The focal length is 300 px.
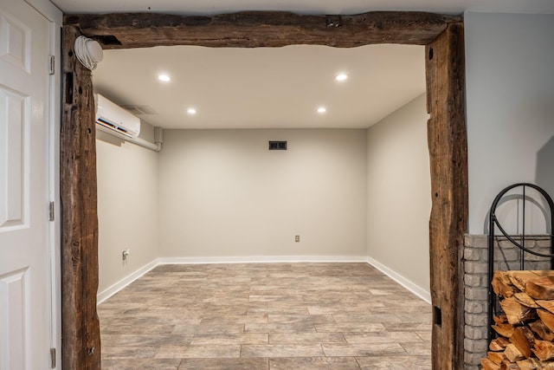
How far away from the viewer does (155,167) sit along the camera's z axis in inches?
207

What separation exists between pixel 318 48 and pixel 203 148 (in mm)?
3465

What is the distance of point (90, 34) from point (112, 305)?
286 centimetres

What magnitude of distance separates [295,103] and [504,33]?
93.2 inches

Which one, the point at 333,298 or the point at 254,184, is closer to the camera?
the point at 333,298

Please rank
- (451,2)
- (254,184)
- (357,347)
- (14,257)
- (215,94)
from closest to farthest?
(14,257), (451,2), (357,347), (215,94), (254,184)

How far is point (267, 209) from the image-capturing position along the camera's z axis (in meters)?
5.45

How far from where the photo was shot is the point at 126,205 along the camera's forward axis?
4.16 m

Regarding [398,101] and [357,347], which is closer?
[357,347]

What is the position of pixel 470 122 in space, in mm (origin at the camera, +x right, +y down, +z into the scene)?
(1147, -370, 1793)

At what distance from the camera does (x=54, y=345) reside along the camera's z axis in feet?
5.48

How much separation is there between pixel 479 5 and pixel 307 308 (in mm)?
2919

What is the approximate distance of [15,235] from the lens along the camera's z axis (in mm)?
1469

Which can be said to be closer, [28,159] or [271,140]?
[28,159]

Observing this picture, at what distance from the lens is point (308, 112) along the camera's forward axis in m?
4.33

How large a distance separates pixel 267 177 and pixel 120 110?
8.55 ft

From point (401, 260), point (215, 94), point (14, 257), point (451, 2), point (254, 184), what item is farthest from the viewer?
point (254, 184)

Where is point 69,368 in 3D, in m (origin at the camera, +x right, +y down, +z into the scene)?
(-1.17, 1.03, 1.70)

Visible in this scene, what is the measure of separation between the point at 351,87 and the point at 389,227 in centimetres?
229

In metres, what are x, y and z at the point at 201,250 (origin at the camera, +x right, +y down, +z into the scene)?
(-1.35, 1.18, 5.40)

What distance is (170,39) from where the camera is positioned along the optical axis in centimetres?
184

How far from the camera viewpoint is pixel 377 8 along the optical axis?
5.78ft

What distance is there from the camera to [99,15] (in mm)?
1760
